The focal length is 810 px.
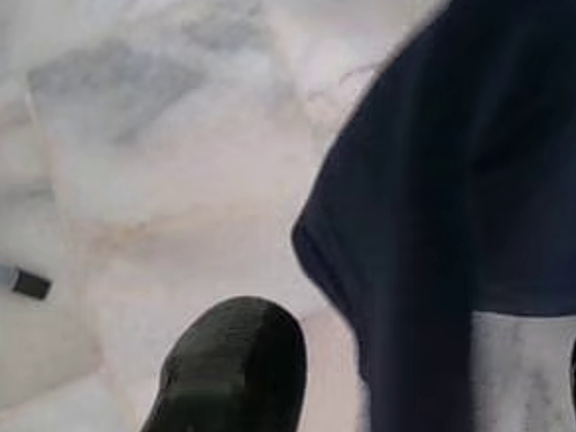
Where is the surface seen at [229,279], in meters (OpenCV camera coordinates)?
(-0.055, 0.063, 0.790)

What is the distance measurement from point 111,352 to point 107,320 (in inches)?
1.26

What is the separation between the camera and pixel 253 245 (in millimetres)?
793

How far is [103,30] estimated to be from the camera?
90.2cm

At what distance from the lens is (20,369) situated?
0.826 meters

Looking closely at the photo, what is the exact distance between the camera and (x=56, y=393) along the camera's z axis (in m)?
0.809

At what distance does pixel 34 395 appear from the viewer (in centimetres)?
81.5

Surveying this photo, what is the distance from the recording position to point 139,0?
2.951 feet

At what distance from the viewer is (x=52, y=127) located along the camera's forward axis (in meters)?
0.888

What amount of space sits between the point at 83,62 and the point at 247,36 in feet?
0.591

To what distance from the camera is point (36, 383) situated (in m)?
0.818

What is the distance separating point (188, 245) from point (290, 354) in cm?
72.6

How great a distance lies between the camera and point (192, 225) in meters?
0.816

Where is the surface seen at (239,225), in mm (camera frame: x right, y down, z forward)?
(-45, 11, 803)

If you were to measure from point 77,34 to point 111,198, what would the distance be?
0.189 metres

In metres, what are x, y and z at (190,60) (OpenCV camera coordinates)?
(-0.097, -0.158, 0.865)

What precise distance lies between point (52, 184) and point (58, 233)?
5.4cm

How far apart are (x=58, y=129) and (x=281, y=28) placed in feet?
0.842
